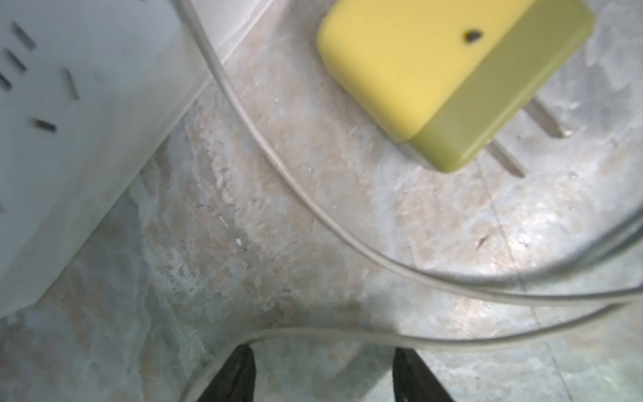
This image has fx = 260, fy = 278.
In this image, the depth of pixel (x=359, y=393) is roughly 10.8 cm.
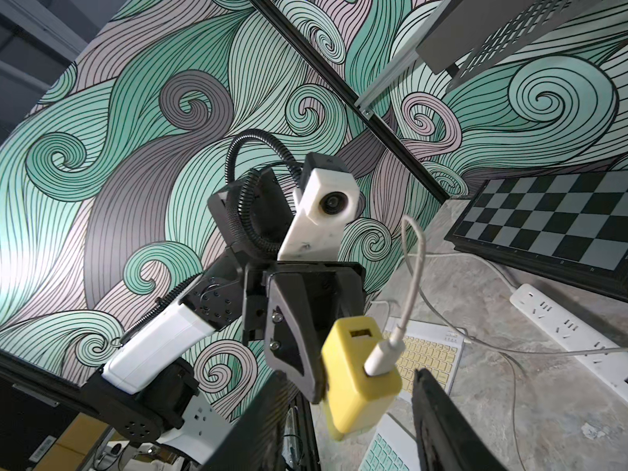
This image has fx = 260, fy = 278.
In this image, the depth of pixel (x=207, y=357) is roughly 81.4 cm.
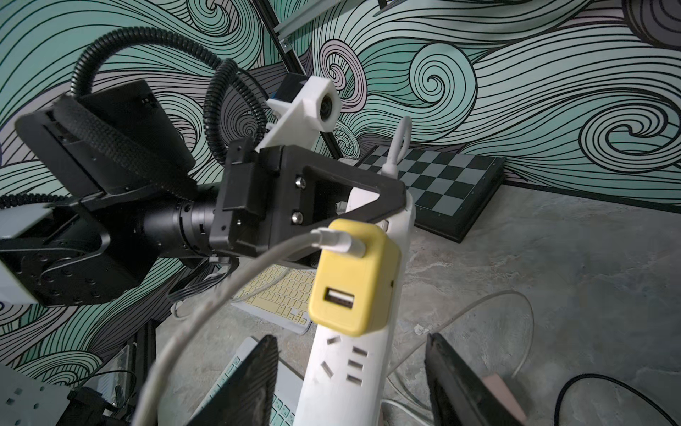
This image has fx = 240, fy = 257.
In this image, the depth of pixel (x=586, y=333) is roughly 26.4 cm.
